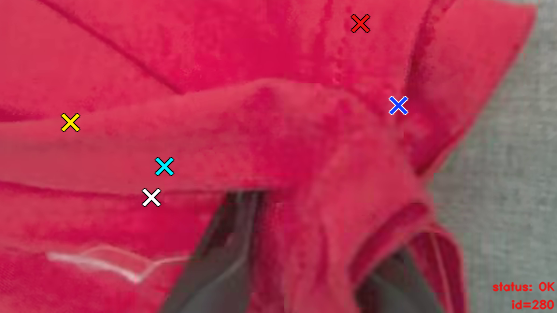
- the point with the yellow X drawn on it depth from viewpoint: 0.103 m
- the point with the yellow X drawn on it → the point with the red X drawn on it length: 0.067 m
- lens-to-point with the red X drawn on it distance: 0.081 m
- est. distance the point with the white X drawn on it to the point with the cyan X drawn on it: 0.011 m
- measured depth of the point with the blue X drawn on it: 0.082 m
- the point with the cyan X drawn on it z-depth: 0.100 m
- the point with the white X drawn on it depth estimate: 0.106 m
